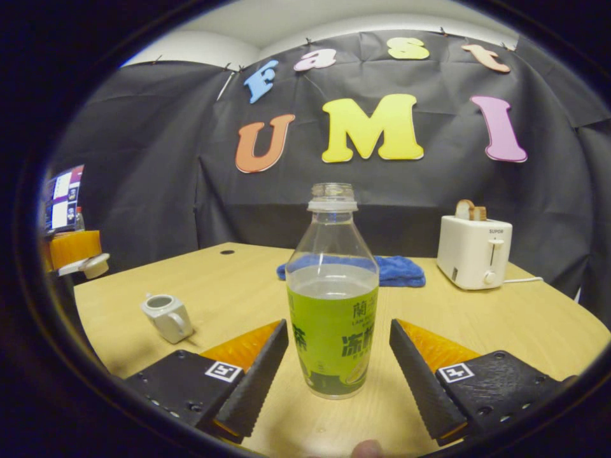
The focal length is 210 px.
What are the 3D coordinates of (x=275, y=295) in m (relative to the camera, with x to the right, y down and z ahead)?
(-0.062, 0.143, 0.373)

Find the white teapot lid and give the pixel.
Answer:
(90,266)

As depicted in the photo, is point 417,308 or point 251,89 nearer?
point 417,308

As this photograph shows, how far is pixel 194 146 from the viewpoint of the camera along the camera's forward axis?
3.413 feet

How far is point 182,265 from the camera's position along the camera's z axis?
1.842 ft

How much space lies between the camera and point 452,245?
0.382 m

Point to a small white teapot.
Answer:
(166, 315)

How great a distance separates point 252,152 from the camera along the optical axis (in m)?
0.881

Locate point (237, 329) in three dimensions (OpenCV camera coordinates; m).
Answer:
(-0.105, 0.159, 0.249)

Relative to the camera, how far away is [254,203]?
0.860 metres

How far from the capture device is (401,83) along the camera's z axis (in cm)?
54.3

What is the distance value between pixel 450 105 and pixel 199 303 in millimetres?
953

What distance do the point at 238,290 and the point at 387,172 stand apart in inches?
22.17

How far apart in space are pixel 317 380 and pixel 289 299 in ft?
0.284

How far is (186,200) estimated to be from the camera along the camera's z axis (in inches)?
40.36

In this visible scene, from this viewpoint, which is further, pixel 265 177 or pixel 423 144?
pixel 265 177

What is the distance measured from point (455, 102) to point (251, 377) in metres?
0.882

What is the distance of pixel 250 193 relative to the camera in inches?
34.42

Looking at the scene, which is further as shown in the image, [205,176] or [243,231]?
[205,176]

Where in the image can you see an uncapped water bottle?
(331, 305)
